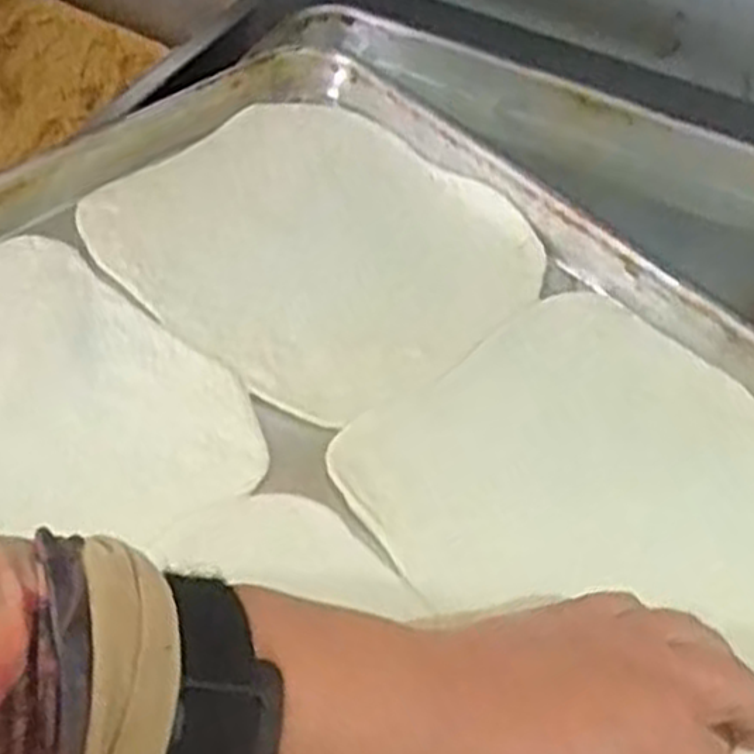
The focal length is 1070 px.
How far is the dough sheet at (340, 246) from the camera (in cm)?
53.6
